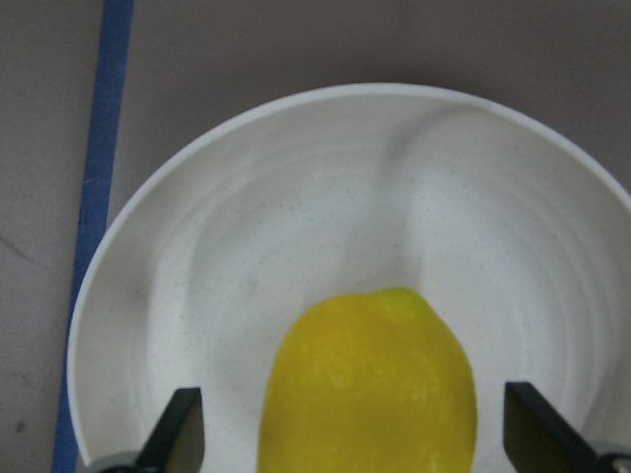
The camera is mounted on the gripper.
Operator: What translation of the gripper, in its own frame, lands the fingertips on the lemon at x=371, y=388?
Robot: Right: 0.3 cm; up: 1.7 cm; back: 3.0 cm.
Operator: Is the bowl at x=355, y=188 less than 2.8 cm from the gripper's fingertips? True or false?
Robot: False.
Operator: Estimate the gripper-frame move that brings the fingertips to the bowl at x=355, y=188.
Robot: Right: 0.2 cm; up: 6.6 cm; forward: 1.6 cm.
